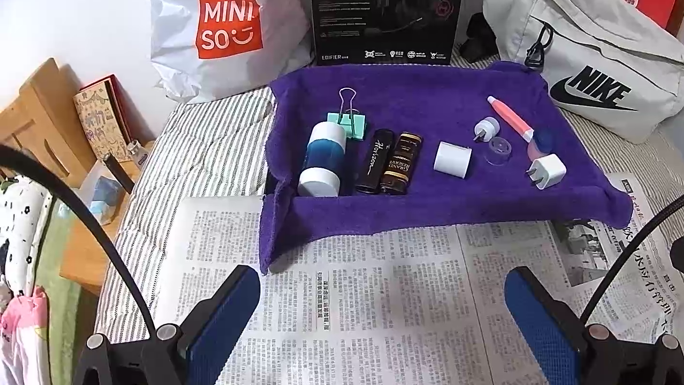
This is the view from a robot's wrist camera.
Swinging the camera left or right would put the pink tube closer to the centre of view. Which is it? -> Right
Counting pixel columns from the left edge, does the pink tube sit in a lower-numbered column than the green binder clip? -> No
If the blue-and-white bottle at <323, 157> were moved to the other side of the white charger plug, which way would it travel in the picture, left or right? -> Right
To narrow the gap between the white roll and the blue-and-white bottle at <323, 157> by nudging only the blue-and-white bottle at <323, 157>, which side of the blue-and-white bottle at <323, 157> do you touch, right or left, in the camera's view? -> Left
